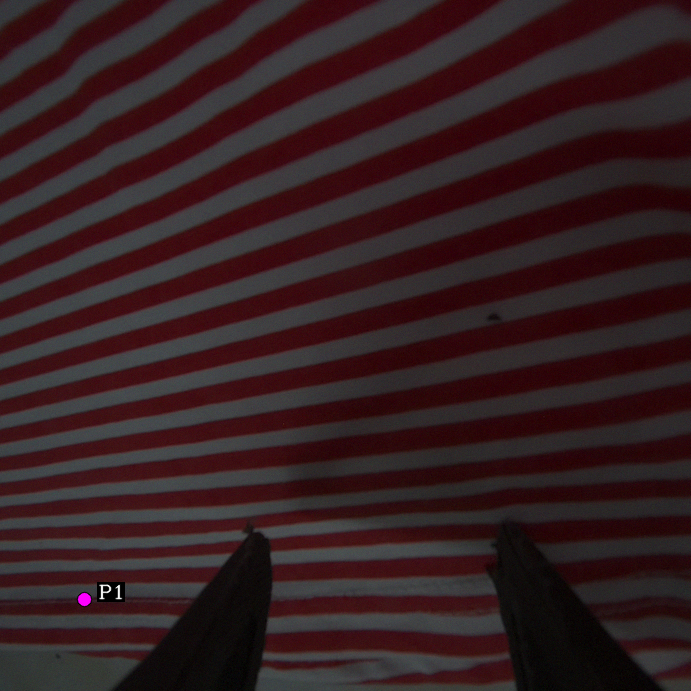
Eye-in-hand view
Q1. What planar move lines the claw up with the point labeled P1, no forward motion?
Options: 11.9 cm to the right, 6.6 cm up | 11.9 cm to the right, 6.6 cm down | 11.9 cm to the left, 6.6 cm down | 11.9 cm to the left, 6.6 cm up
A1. 11.9 cm to the left, 6.6 cm down

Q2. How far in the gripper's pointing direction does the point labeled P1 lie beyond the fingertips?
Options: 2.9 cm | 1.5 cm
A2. 2.9 cm

